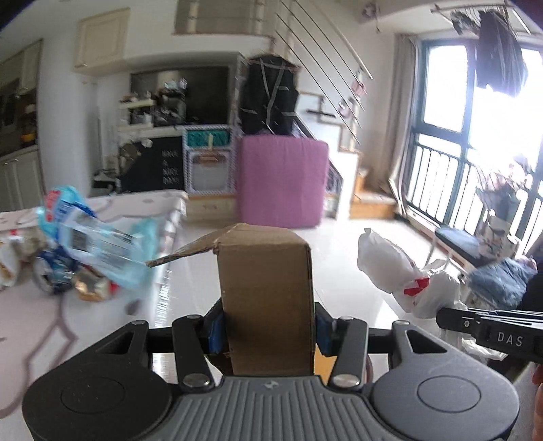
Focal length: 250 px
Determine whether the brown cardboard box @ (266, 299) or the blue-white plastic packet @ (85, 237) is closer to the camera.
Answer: Going with the brown cardboard box.
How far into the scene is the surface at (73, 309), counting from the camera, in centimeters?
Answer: Approximately 23.1 cm.
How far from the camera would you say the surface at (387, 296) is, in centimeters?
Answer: 147.9 cm or so.
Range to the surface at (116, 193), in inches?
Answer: About 77.7 in.
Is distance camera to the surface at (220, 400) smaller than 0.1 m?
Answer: yes
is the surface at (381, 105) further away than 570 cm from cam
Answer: no
